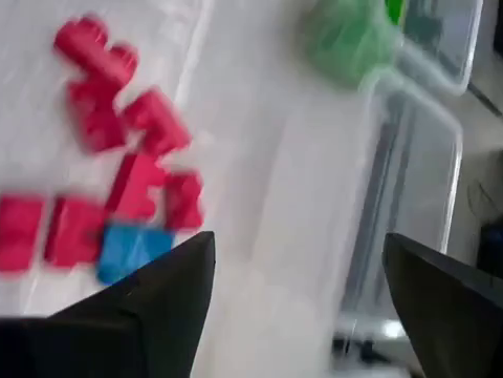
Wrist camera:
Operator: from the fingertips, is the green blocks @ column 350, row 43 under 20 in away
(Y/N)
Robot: Y
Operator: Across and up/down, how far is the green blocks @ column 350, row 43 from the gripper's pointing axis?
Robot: 3.5 in to the right, 3.1 in up
